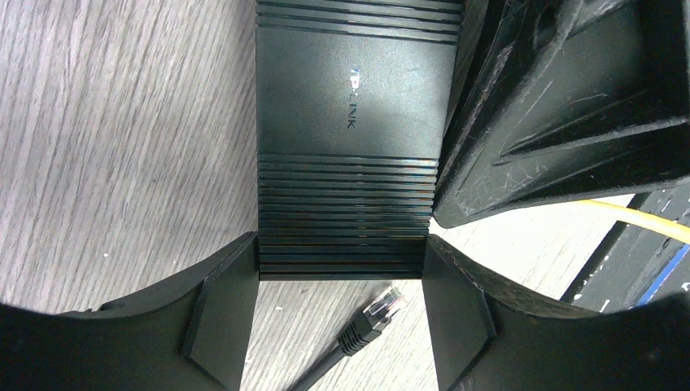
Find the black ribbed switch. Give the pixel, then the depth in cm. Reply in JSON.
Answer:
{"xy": [350, 122], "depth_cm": 11.9}

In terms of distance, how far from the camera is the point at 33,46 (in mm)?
113

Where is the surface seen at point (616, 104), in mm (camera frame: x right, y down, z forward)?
(80, -27, 102)

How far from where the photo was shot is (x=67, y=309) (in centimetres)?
14.6

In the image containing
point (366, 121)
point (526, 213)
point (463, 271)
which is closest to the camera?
point (463, 271)

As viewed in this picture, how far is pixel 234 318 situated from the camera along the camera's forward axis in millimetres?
111

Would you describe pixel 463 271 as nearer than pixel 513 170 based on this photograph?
Yes

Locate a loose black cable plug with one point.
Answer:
[374, 318]

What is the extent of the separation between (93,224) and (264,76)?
9.2 centimetres

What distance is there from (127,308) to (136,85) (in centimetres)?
8.8

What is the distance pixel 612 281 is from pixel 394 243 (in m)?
0.19

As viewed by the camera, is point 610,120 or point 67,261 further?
point 67,261

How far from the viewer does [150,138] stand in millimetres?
131

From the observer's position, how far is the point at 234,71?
13.1 cm

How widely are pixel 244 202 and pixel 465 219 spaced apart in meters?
0.09

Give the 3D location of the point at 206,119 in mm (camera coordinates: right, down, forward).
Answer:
(-53, -29, 134)

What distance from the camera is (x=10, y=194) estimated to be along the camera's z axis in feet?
0.41

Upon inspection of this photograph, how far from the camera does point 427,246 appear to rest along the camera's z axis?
13.0cm

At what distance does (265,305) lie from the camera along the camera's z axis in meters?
0.17
